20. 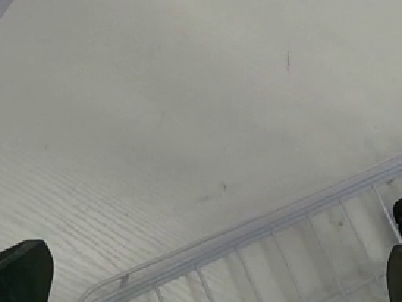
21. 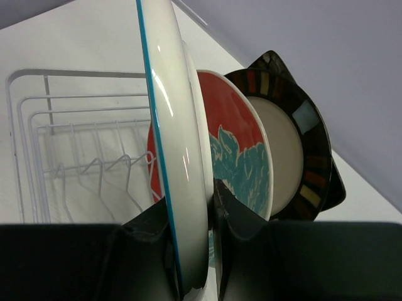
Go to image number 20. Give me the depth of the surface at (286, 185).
Roughly 426 mm.
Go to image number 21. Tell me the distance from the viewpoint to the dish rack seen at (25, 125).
325 mm from the camera.
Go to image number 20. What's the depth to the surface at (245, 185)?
It's about 419 mm away.
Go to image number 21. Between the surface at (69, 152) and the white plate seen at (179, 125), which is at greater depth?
The surface at (69, 152) is further.
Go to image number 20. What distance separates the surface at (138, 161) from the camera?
It's about 405 mm away.
